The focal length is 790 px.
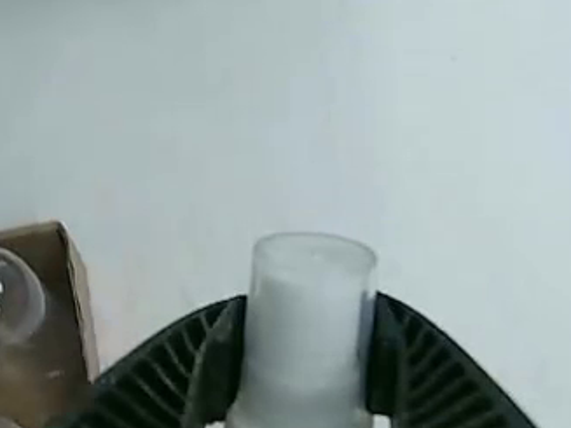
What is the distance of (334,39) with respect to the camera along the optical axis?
0.429 meters

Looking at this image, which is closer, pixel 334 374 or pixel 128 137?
pixel 334 374

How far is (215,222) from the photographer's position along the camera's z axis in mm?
388

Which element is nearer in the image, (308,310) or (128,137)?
(308,310)

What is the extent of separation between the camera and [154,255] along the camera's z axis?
381mm

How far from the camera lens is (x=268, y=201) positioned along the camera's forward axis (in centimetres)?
39.3

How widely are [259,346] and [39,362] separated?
0.821ft

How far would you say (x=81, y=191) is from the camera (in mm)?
392

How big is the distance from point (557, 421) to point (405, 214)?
4.79 inches

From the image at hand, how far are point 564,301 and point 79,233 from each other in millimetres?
238

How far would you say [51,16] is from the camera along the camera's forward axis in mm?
427

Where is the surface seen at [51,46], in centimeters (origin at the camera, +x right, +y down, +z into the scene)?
(-12.1, -8.7, 42.0)

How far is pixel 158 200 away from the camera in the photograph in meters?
0.392

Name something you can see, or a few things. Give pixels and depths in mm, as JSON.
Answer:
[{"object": "box", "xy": [75, 266], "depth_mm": 354}]

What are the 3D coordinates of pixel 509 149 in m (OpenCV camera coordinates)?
(0.118, -0.034, 0.410)

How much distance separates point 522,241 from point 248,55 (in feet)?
0.571

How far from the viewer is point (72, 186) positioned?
1.290 ft
